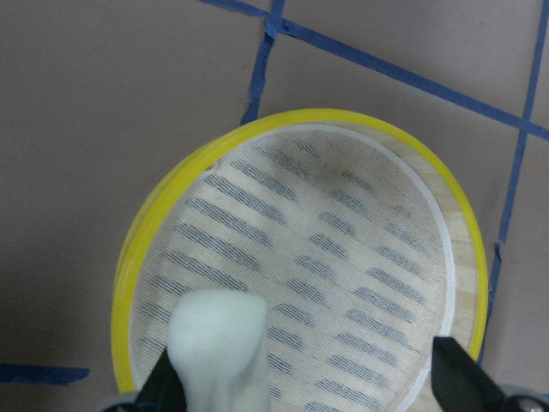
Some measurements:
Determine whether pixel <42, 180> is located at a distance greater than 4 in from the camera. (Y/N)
Y
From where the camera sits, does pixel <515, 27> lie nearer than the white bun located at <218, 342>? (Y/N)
N
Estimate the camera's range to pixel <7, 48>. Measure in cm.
20.8 cm
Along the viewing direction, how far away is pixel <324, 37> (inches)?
10.8 in
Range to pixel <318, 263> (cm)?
25.7 cm
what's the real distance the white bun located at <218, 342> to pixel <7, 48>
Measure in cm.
19.2 cm
